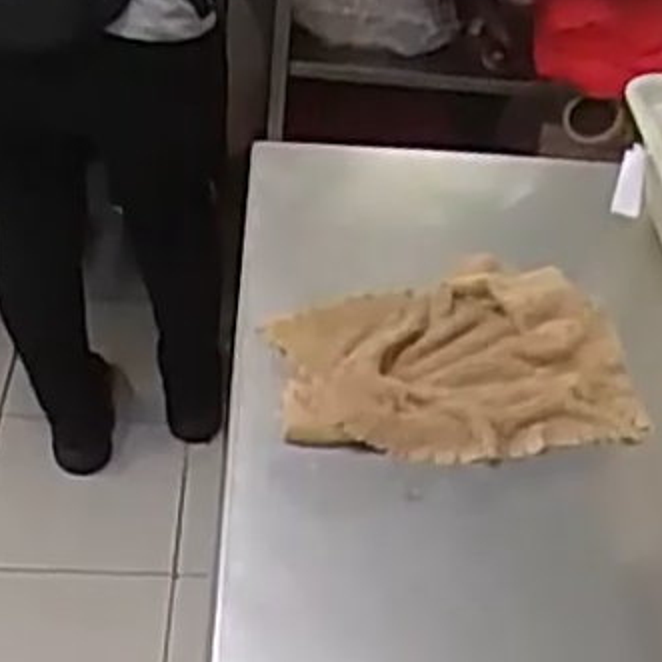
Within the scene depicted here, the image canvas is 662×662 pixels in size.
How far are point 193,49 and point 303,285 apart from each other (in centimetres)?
57.1

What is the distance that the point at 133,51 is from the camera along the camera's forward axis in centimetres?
155.0

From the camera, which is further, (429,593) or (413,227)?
(413,227)

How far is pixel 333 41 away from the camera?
6.451ft

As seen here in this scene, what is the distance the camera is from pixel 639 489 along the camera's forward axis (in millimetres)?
811

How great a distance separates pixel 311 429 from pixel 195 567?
107.3cm

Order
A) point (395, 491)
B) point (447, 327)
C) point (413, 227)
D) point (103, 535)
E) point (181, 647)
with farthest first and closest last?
1. point (103, 535)
2. point (181, 647)
3. point (413, 227)
4. point (447, 327)
5. point (395, 491)

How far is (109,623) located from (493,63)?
1.079 metres

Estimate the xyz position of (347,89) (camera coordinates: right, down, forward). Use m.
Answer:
(0.026, -0.396, 2.043)

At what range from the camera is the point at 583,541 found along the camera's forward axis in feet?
2.501

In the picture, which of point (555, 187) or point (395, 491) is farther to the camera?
point (555, 187)

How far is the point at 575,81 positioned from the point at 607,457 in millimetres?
1390

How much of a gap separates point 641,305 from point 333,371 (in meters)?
0.351

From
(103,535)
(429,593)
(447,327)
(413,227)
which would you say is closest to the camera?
(429,593)

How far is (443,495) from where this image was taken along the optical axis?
792 millimetres

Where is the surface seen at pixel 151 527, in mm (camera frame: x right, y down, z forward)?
(-271, 294, 1919)

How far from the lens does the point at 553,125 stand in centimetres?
224.6

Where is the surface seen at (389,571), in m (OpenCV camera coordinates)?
(0.033, 0.137, 0.736)

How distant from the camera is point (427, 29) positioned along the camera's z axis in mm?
1992

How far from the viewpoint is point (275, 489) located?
2.638ft

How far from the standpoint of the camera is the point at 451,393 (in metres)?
0.860

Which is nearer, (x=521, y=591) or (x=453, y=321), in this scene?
(x=521, y=591)

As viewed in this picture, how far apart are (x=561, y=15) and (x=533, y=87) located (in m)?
0.134
